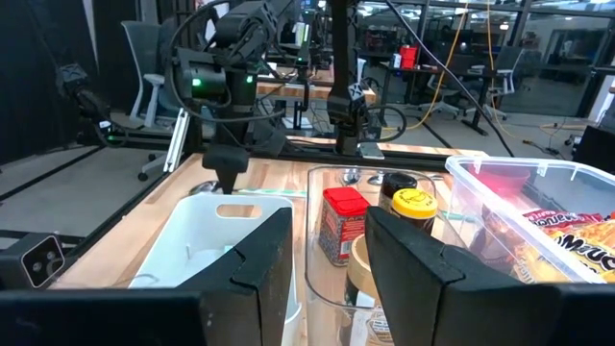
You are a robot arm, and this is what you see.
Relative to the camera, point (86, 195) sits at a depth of two hundred thirty centimetres.
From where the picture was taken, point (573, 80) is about four hundred nine centimetres away.
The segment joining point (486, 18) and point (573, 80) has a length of one hundred fifty-four centimetres.
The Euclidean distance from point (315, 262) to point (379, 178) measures thirty-one centimetres.
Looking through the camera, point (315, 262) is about forty-one centimetres away.
